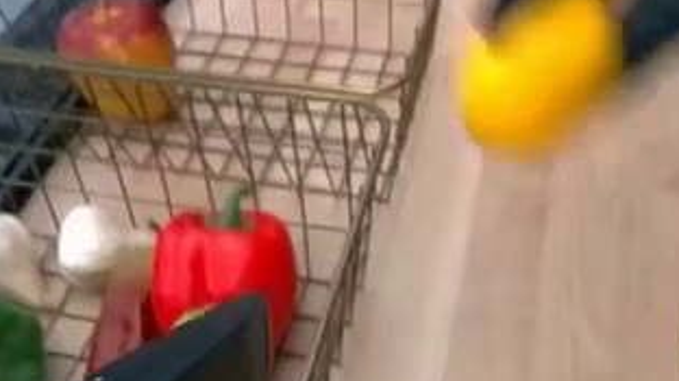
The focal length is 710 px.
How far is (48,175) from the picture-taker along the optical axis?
51.7cm

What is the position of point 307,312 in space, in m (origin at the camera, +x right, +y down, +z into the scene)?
(-0.018, 0.072, 0.418)

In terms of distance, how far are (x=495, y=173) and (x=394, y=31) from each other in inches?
6.91

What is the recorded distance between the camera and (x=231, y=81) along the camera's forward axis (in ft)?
1.219

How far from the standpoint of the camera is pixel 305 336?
1.338 ft

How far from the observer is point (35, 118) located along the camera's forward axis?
0.530m

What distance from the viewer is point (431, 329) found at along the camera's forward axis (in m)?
0.400

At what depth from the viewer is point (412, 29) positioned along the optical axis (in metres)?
0.588

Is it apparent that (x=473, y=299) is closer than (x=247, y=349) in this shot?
No

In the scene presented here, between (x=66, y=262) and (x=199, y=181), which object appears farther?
(x=199, y=181)

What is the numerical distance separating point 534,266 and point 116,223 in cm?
25.3

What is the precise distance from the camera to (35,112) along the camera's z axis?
52.9 centimetres

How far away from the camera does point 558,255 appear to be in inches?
16.71

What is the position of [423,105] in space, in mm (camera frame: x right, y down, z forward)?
(64, -63, 526)

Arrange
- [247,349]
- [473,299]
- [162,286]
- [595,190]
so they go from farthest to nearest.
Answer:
1. [595,190]
2. [473,299]
3. [162,286]
4. [247,349]

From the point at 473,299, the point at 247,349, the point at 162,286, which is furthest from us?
the point at 473,299

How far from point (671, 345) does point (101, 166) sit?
39.4 centimetres

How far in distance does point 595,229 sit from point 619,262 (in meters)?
0.028

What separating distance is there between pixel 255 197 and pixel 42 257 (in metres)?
0.144

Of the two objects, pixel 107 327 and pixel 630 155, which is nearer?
pixel 107 327

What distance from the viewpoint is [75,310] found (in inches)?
17.25

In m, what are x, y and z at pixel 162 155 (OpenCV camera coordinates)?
(-0.124, -0.024, 0.518)

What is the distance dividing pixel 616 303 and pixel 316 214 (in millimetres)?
197
